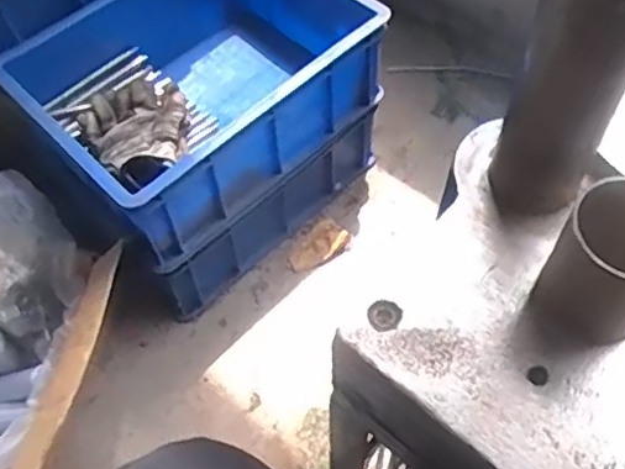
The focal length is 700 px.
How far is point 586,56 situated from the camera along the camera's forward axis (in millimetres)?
388

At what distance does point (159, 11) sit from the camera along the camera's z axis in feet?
3.128

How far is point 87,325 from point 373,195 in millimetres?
467

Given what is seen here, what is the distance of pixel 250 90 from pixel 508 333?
2.116 ft

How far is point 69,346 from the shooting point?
788mm

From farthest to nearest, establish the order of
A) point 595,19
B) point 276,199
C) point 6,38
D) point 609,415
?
point 276,199 → point 6,38 → point 609,415 → point 595,19

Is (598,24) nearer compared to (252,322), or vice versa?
(598,24)

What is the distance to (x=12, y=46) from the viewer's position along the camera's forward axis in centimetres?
83.9

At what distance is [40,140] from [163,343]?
0.358 metres

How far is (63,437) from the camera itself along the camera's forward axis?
862mm

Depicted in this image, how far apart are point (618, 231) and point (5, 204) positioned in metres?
0.736

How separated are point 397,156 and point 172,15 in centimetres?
38.8

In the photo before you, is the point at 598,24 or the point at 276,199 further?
the point at 276,199

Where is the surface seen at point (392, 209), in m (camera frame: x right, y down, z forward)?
(0.119, -0.038, 1.033)

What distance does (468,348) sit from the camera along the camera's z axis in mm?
447

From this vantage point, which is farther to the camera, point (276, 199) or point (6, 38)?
point (276, 199)

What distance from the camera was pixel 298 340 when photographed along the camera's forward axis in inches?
36.55

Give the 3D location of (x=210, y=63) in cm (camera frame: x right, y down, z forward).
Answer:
(-14.8, -25.0, 101.4)

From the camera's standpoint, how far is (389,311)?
46.5cm

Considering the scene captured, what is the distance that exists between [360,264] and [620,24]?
0.647m

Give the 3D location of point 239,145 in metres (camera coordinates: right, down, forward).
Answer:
(-0.082, -0.101, 0.787)

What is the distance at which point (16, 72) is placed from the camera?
33.68 inches

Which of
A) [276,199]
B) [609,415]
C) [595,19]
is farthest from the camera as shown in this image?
[276,199]
